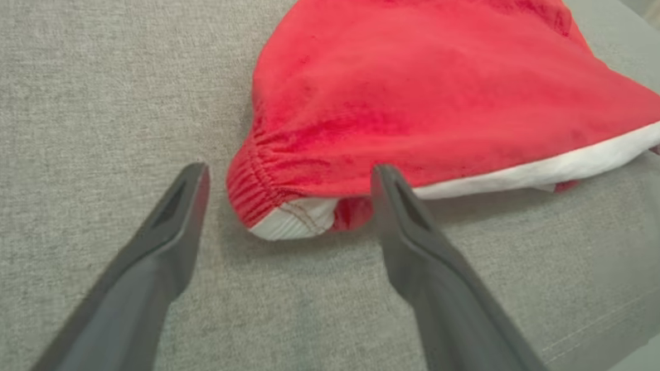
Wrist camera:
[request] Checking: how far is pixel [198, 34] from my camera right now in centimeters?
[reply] Roughly 18.4 cm from the viewpoint.
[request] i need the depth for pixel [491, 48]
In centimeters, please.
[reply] It's roughly 23.8 cm from the lens.
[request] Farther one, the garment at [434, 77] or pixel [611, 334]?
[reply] Pixel [611, 334], by depth.
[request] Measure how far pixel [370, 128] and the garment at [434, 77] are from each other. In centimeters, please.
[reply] It's about 4.7 cm.
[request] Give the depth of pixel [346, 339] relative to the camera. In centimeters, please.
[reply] 15.2 cm or so.
